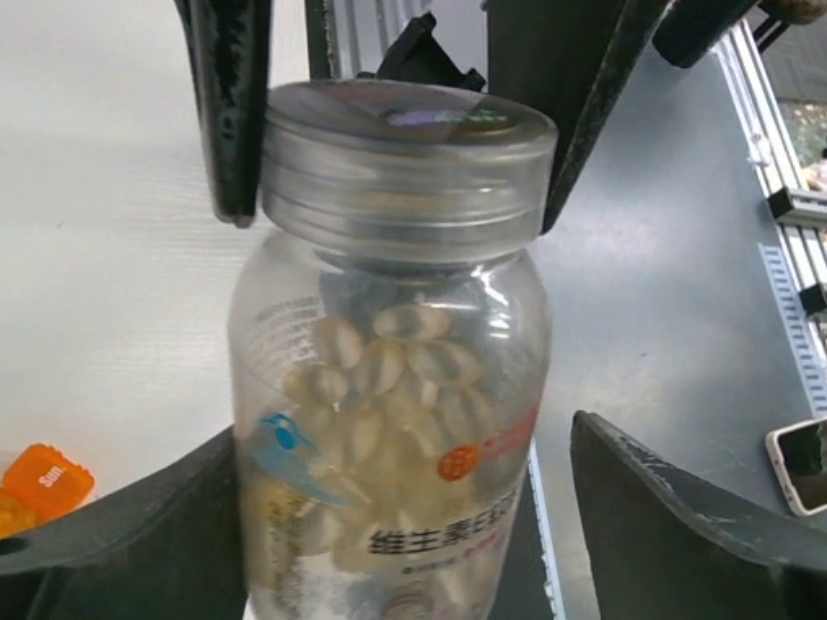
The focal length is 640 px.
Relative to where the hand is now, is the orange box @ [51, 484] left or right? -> left
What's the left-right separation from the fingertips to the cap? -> left 4 mm
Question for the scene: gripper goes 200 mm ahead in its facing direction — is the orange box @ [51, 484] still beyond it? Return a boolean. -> false
